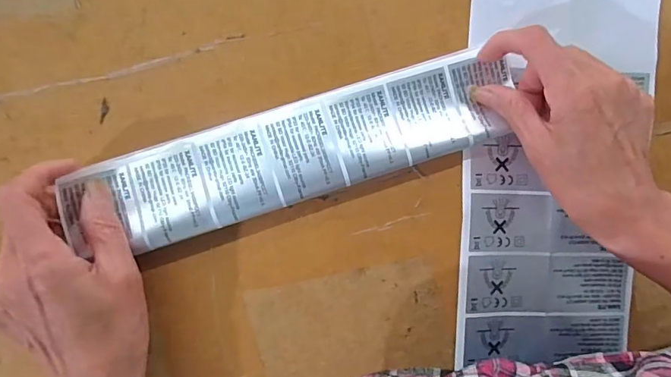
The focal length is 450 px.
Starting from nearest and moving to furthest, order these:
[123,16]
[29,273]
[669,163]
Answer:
[29,273]
[123,16]
[669,163]

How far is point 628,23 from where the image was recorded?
292mm

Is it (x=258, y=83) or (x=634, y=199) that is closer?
(x=634, y=199)

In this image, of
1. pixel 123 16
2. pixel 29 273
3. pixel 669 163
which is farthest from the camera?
pixel 669 163

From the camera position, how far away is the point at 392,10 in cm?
29.3

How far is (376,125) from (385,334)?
0.141 meters

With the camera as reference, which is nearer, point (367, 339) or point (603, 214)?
point (603, 214)

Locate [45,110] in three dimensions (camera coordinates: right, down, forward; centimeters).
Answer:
(-17.3, -4.7, 28.6)

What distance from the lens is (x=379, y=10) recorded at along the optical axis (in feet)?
0.956

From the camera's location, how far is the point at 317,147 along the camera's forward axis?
287 mm

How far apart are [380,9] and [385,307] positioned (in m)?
0.197

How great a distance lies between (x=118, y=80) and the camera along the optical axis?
28.6 cm

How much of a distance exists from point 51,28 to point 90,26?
0.070 feet

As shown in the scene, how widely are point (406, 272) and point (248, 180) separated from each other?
121 mm

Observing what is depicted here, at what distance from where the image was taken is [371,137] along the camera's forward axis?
11.36 inches

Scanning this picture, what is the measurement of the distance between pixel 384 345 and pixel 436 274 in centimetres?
6.0

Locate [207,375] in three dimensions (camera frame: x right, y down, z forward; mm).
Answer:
(-83, 123, 304)

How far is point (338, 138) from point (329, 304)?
0.365ft

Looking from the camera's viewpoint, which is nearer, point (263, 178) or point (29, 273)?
point (29, 273)

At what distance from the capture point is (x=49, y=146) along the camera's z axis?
11.21 inches

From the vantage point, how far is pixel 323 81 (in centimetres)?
29.6

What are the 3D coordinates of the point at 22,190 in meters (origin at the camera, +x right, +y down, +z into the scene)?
(-0.158, 0.001, 0.241)

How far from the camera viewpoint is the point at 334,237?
301 mm
